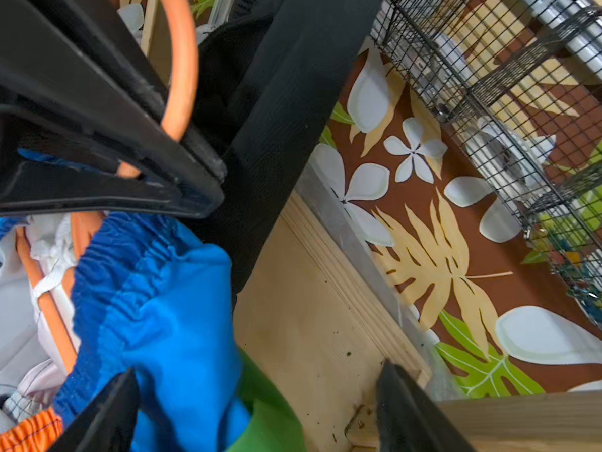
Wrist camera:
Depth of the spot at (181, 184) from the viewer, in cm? Looks like 9.7 centimetres.
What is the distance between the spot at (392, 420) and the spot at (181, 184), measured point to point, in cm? That's roughly 8.2 centimetres.
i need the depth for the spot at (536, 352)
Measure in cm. I'd estimate 54.8 centimetres.
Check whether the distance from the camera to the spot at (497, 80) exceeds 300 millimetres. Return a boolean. true
